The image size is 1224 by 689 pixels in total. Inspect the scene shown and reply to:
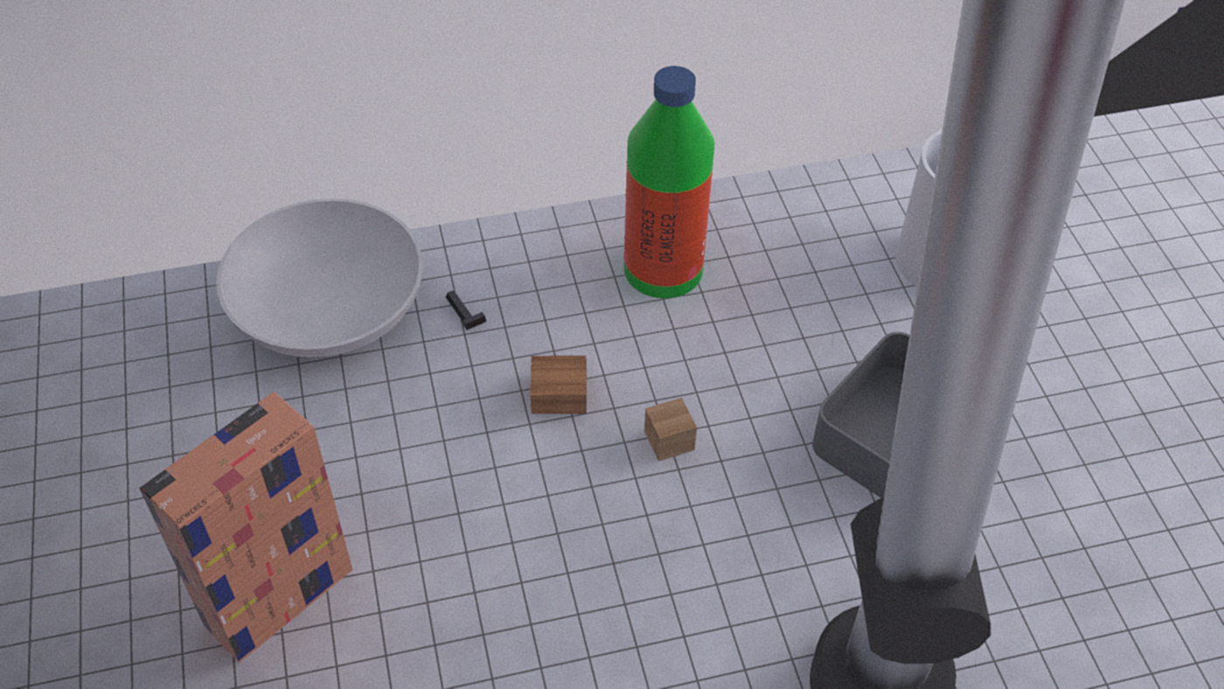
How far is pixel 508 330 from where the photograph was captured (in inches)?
42.01

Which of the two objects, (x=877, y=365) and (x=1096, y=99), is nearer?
(x=1096, y=99)

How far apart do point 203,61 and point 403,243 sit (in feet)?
5.832

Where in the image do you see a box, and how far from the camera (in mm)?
(252, 525), 806 mm

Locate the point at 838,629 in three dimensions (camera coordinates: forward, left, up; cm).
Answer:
(86.6, -14.6, -18.3)

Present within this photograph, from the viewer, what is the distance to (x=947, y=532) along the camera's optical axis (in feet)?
2.233

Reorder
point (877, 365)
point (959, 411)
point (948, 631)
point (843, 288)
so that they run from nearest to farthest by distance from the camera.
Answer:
1. point (959, 411)
2. point (948, 631)
3. point (877, 365)
4. point (843, 288)

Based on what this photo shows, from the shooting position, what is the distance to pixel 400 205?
242.3cm

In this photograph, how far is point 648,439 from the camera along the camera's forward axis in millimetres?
1000

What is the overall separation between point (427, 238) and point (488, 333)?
0.118 metres

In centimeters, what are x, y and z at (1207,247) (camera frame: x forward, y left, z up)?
(113.3, -50.2, 8.1)

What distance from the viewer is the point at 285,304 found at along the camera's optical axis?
1075mm

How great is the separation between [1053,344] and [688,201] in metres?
0.316

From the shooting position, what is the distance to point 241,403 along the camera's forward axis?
1018mm

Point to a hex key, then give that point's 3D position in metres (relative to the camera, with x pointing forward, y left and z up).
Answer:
(464, 312), at (1.067, 0.117, 0.025)

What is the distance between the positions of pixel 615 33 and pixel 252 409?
206.5cm

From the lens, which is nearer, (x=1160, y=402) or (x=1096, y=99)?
(x=1096, y=99)

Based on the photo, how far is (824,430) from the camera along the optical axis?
967mm

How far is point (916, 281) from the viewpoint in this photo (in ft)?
3.602
